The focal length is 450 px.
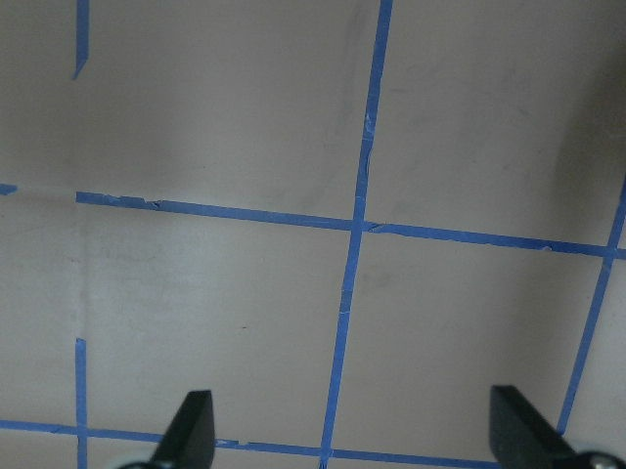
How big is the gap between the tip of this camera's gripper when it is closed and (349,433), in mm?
333

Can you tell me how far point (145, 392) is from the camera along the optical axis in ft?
1.461

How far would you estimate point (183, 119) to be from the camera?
385mm

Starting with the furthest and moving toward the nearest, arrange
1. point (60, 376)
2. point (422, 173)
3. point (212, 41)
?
1. point (60, 376)
2. point (422, 173)
3. point (212, 41)

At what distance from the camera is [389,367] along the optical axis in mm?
443

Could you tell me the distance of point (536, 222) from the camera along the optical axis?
41.1 cm

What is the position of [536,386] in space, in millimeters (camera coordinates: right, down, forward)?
(220, 151, 451)

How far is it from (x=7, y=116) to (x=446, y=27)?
1.227 feet

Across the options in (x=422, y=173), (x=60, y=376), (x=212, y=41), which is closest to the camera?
(x=212, y=41)

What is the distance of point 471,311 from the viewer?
1.413 feet

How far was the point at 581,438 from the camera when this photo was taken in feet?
1.530

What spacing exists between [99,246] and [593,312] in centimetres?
46.5

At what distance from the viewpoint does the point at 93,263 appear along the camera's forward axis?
1.357 ft

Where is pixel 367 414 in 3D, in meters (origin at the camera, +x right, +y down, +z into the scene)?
(0.052, 0.180, 0.455)

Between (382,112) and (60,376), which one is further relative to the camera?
(60,376)

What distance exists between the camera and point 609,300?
0.431 m

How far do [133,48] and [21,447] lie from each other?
40.8cm

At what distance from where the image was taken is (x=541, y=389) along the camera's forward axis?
1.482 feet

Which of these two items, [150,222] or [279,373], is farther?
[279,373]

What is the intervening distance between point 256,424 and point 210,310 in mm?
129

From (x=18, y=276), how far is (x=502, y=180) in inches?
17.55

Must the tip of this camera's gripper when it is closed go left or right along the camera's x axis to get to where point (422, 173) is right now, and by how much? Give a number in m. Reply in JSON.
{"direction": "right", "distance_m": 0.082}

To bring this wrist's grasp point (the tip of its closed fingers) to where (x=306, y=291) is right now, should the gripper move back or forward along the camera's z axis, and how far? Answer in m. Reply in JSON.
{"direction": "forward", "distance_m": 0.263}

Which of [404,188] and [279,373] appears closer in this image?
[404,188]

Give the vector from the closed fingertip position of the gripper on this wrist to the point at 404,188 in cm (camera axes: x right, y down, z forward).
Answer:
(6.7, -9.9, 24.2)

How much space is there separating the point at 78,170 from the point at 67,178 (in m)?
0.012

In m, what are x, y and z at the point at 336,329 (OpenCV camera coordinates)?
(0.021, 0.091, 0.433)
